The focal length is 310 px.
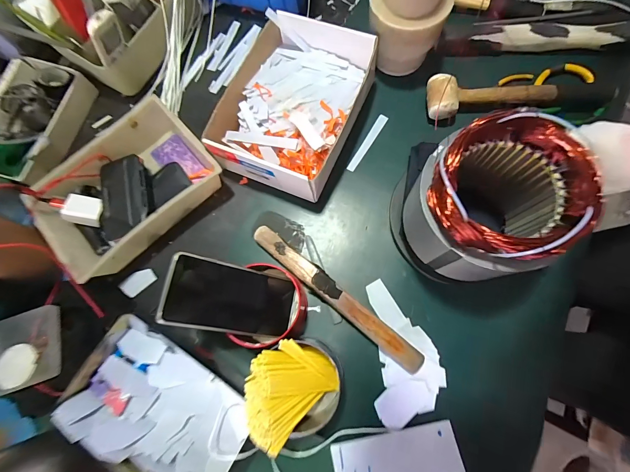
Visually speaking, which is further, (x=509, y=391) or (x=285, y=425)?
(x=509, y=391)

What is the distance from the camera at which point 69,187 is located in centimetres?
47.8

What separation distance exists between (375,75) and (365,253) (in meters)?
0.303

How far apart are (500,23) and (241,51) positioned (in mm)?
435

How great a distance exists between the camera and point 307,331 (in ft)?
1.405

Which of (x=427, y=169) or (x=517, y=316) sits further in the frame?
(x=517, y=316)

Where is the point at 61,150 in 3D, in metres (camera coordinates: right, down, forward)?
(-0.415, -0.140, 0.513)

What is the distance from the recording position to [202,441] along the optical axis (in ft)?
1.265

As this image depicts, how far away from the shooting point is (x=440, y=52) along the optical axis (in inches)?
20.25

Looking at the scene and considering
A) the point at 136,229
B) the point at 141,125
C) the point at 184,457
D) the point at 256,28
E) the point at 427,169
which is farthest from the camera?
the point at 256,28

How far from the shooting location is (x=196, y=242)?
1.578ft

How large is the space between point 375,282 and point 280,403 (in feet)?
0.649

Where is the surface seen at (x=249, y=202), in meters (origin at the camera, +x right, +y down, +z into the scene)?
(-0.103, -0.052, 0.490)

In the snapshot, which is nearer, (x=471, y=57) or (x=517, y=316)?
(x=517, y=316)

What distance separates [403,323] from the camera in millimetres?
425

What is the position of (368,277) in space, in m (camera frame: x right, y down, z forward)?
(0.077, 0.060, 0.446)

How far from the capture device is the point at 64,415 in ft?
1.211

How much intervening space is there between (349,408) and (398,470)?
88mm

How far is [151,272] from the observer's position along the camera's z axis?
47.7 centimetres

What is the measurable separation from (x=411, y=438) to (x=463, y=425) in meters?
0.067

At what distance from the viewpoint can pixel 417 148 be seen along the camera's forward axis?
0.475 metres

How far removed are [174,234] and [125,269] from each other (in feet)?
0.299

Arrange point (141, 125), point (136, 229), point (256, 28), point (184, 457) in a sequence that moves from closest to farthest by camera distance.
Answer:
point (184, 457)
point (136, 229)
point (141, 125)
point (256, 28)
